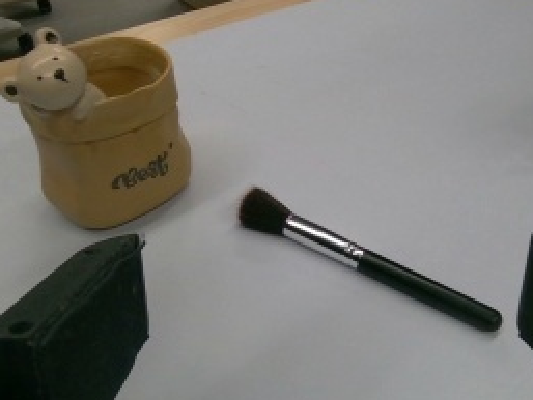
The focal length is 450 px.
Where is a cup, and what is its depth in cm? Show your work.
Location: (110, 154)
Opposite edges: (38, 145), (174, 85)
Span in the image = √((174 - 38)² + (145 - 85)²) = 149 px
Actual span ≈ 7.4 cm
Depth = focal length × actual span / span in the image = 450 × 7.4 / 149 = 22.3 cm
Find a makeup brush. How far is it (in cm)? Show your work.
Location: (366, 260)
Opposite edges: (241, 202), (497, 330)
Span in the image = √((497 - 241)² + (330 - 202)²) = 286 px
Actual span ≈ 14.5 cm
Depth = focal length × actual span / span in the image = 450 × 14.5 / 286 = 22.8 cm
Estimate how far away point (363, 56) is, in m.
0.407
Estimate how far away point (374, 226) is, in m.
0.263
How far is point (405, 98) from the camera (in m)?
0.362
